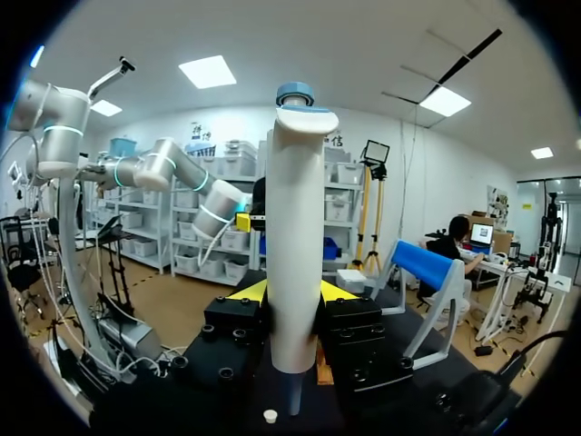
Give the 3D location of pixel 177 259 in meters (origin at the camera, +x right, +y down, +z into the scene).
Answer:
(-1.530, 0.612, 2.119)

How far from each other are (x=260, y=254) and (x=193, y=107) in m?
2.678

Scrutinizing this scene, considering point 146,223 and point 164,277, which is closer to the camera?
point 164,277

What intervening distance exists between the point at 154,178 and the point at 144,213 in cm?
305.6

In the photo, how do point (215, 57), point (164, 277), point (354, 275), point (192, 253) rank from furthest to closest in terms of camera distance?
point (192, 253) > point (164, 277) > point (215, 57) > point (354, 275)

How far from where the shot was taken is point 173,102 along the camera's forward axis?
228.7 cm

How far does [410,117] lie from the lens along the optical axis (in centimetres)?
235.3

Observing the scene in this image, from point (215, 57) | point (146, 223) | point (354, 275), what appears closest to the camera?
point (354, 275)

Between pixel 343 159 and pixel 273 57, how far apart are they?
5.339ft

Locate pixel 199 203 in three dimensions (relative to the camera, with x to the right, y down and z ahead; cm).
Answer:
(-118.8, -10.8, 218.5)

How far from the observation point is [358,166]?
2.006 m

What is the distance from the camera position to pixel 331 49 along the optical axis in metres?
1.325

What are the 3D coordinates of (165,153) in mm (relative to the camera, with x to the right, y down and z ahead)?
(-440, -200, 525)

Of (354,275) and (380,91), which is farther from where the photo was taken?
(380,91)

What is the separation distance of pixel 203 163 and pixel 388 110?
8.828 ft

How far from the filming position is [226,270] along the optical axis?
7.105ft

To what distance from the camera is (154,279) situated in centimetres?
194.9

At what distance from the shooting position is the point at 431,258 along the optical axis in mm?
343

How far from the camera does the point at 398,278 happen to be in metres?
2.495

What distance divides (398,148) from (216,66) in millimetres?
2763

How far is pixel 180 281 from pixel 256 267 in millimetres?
1118

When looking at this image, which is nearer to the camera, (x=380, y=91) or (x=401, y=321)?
(x=401, y=321)

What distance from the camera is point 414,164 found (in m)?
2.529
